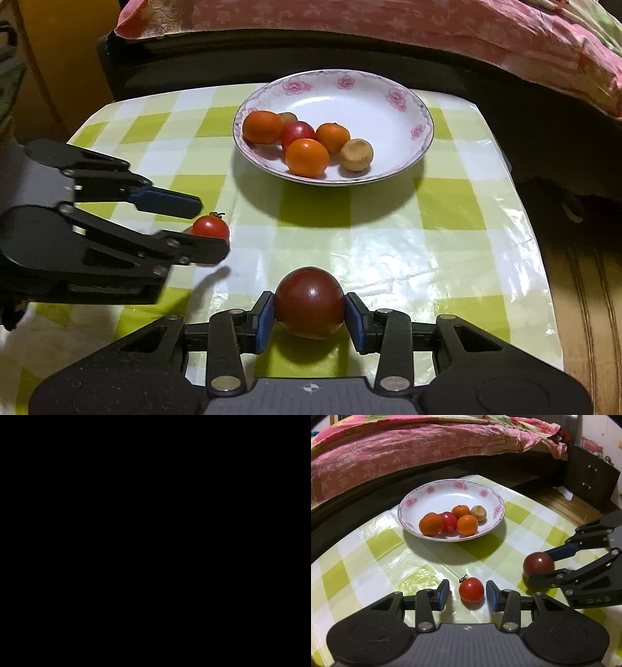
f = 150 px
1. I need to know: is the small red tomato near (471,590) over 0.21 meters from the camera? Write 1 for yes and 0 for no.
0
2. Which is farther from the spot the photo was taken from, the white plate near (447,492) or the surface at (394,579)?
The white plate near (447,492)
3. Estimate how far from the lens the surface at (492,527) is. In m, please.
About 0.197 meters
4. Tell me the distance from the viewpoint to the pink floral quilt near (408,450). In m, please.
About 0.233 meters
